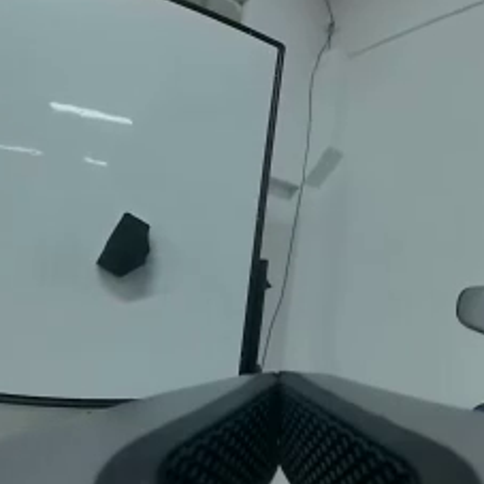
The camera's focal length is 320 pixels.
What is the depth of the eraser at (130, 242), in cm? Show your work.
True span ≈ 11.0 cm
Opposite edges: (115, 275), (142, 219)
Apparent span = √((142 - 115)² + (275 - 219)²) = 62 px
Depth = focal length · true span / apparent span = 320 · 11.0 / 62 = 56.8 cm
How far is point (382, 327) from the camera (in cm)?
110.1
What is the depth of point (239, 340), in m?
0.678
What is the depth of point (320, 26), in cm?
153.1
